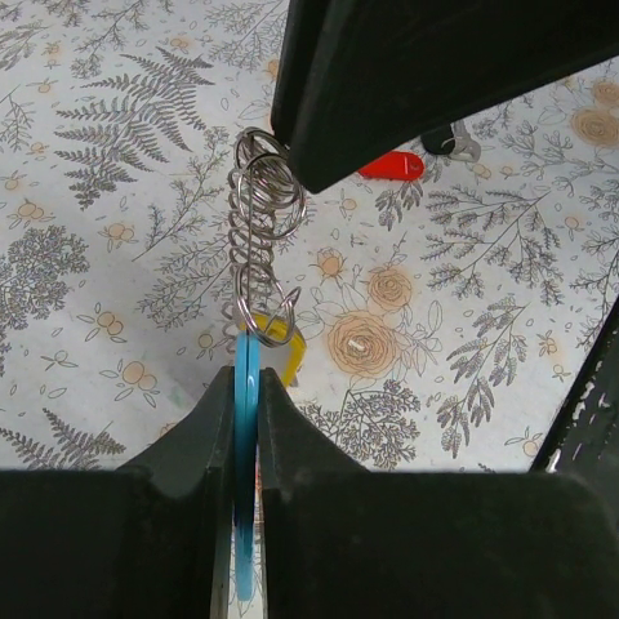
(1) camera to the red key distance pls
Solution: 33.4 cm
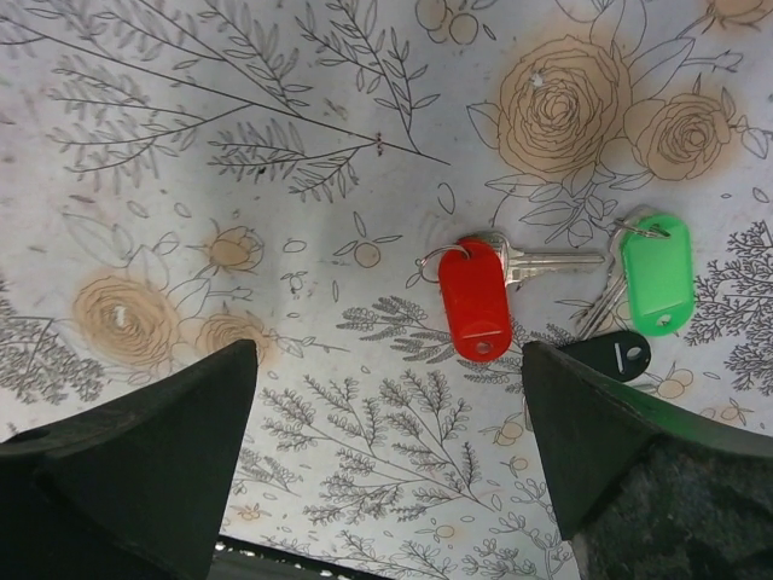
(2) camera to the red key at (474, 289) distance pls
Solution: 16.3 cm
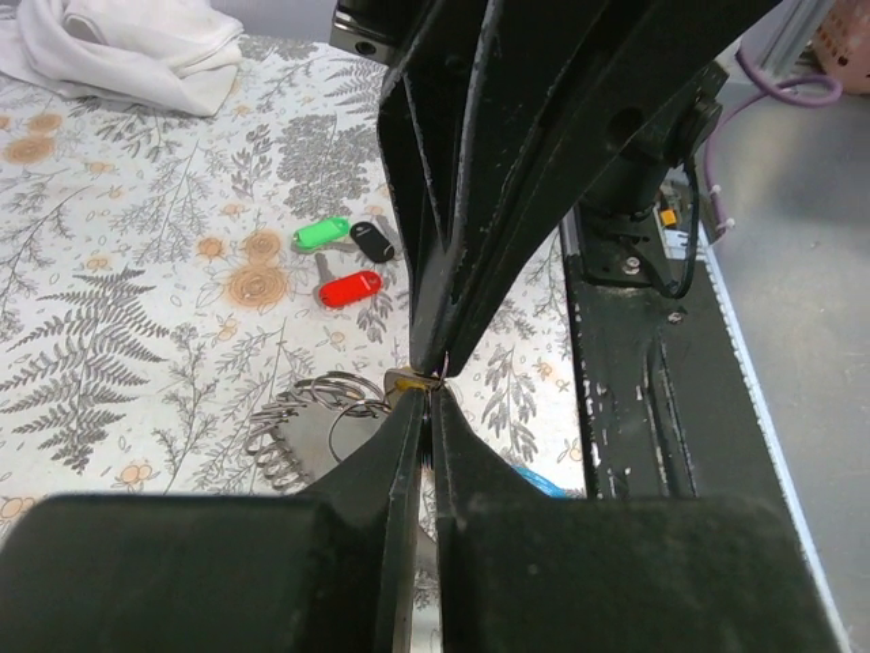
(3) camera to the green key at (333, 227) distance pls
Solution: 42.6 cm
